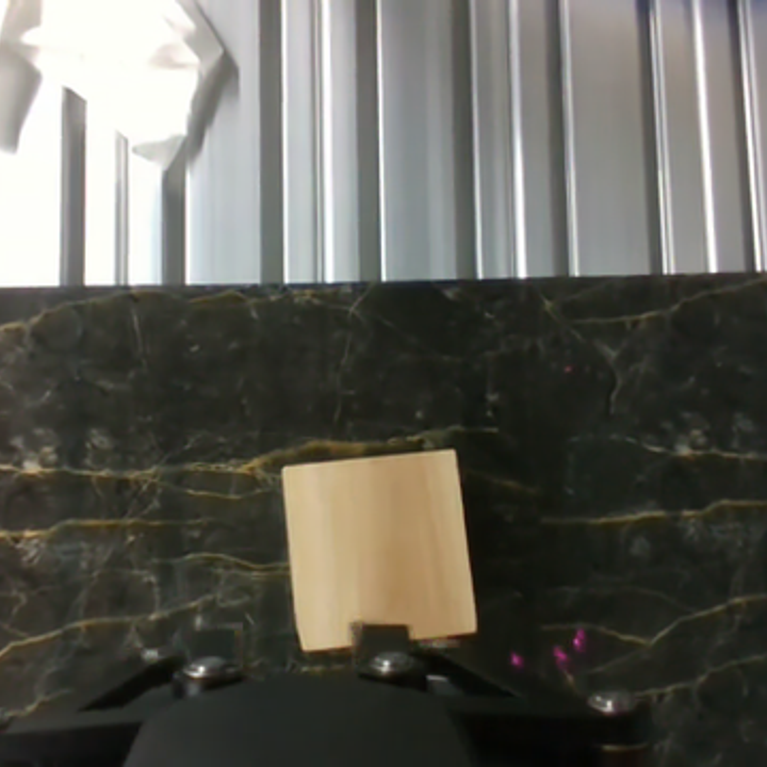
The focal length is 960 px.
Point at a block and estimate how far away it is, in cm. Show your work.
Pixel: (376, 548)
Opposite edges: (288, 559), (468, 540)
Apparent size = sqrt((468 - 288)^2 + (559 - 540)^2) = 181 px
True size: about 6.1 cm
Depth = focal length * true size / apparent size = 960 * 6.1 / 181 = 32.4 cm
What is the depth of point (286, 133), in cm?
39.8
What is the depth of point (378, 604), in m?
0.32
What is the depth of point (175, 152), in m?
0.39
